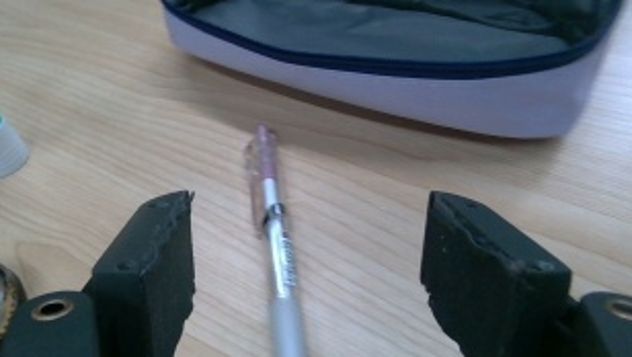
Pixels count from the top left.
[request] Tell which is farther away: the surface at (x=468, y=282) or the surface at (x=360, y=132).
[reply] surface at (x=360, y=132)
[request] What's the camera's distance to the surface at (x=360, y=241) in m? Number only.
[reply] 0.18
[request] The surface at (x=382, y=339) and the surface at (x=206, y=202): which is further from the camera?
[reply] surface at (x=206, y=202)
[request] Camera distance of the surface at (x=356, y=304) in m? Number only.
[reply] 0.16
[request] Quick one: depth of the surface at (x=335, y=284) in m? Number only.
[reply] 0.17
